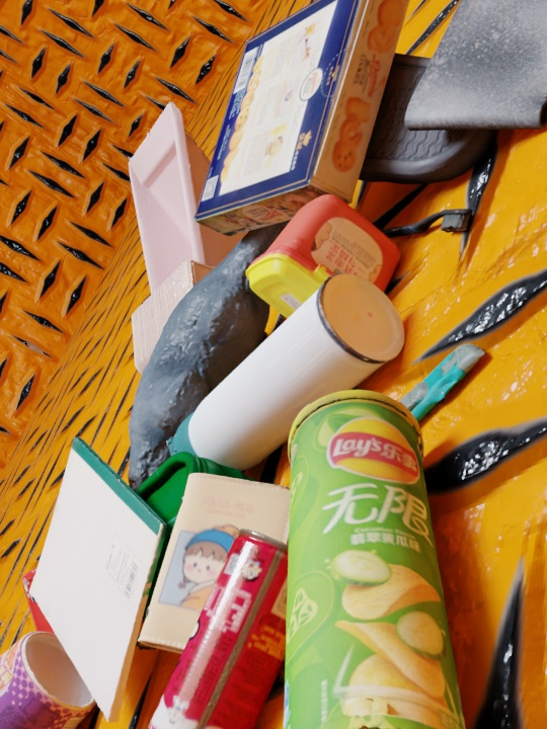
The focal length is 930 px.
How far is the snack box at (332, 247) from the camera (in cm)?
68.1
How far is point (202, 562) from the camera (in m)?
0.574
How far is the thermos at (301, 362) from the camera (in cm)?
67.4
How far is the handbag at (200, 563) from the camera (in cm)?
68.0
